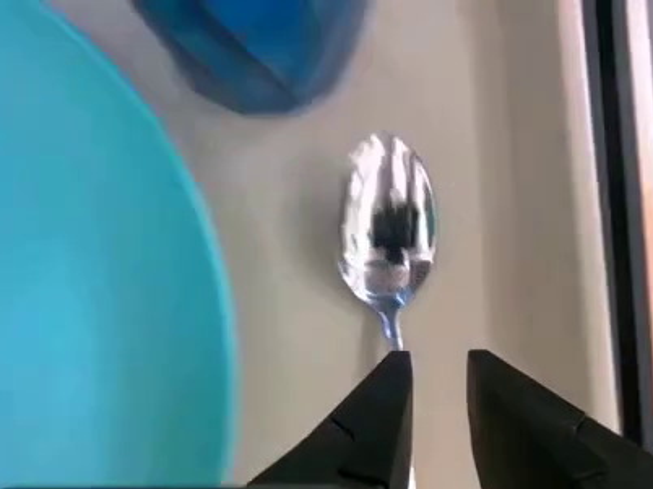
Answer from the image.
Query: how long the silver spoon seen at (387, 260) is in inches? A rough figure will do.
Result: Measured end to end, the silver spoon seen at (387, 260) is approximately 2 in.
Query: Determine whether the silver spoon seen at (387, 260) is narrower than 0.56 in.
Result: No
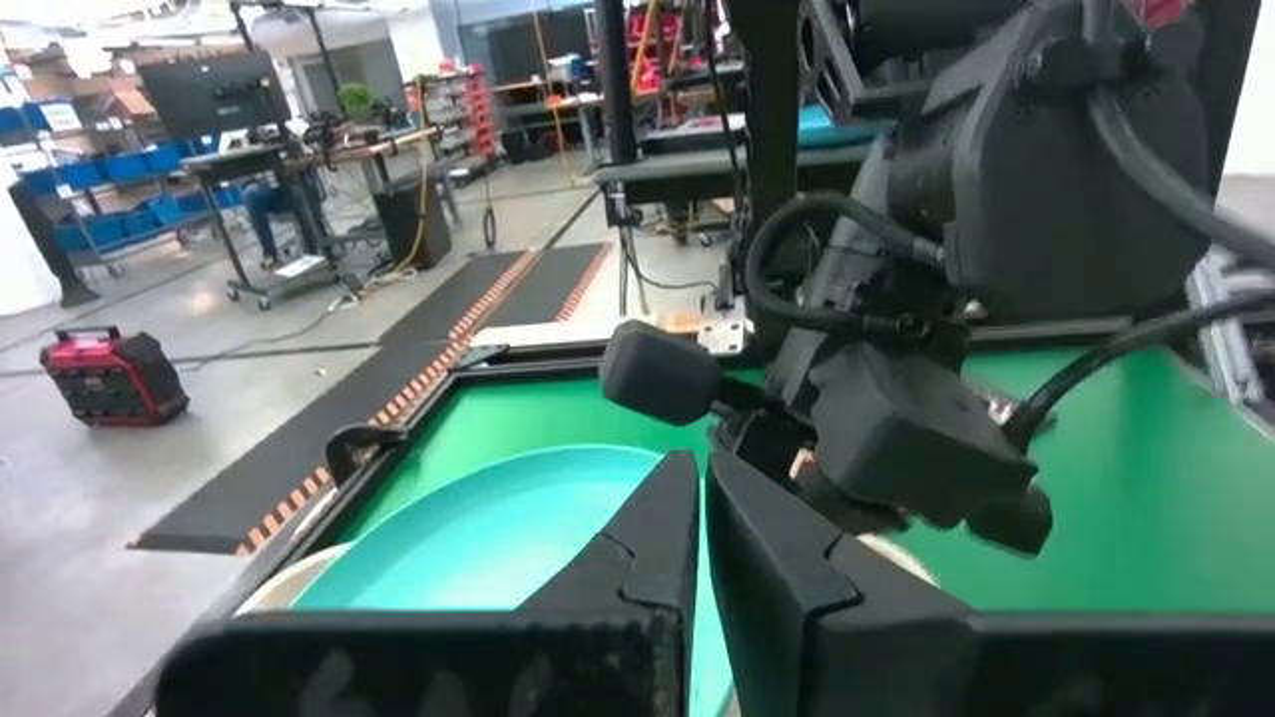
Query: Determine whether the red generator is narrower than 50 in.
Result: Yes
